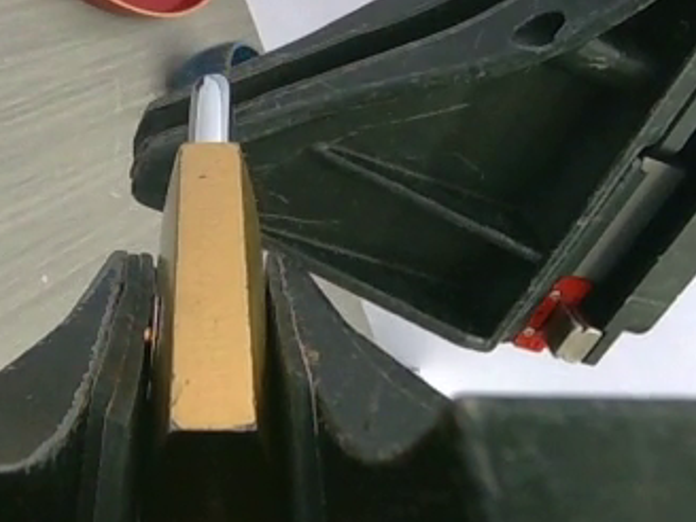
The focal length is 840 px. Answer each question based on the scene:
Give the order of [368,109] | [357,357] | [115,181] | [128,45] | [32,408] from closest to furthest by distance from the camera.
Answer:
1. [32,408]
2. [357,357]
3. [368,109]
4. [115,181]
5. [128,45]

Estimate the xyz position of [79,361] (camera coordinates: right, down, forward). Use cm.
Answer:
(-3.0, 1.1, 9.2)

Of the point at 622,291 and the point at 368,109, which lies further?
the point at 622,291

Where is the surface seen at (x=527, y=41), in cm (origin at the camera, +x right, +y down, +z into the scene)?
(3.1, -3.8, 14.5)

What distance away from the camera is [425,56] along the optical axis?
15.1 centimetres

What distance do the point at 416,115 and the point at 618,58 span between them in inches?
1.41

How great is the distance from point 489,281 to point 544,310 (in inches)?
0.51

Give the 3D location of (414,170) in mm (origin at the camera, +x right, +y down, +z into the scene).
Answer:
(13, -18, 163)

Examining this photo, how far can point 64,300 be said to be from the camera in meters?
0.530

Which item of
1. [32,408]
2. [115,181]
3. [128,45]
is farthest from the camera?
[128,45]

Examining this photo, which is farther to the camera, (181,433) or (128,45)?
(128,45)

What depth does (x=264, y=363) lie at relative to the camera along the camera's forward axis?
0.342 feet

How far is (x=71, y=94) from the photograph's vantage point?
56.8 cm

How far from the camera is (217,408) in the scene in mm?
90

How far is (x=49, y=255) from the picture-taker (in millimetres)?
525

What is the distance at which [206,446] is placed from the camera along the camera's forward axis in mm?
89

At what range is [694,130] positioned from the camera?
16.4 centimetres

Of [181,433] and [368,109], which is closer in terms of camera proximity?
[181,433]

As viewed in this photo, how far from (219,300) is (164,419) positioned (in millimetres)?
17

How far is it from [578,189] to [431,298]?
0.123ft

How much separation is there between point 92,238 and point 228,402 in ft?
1.643

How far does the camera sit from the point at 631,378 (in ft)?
2.844

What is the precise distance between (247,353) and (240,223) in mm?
23
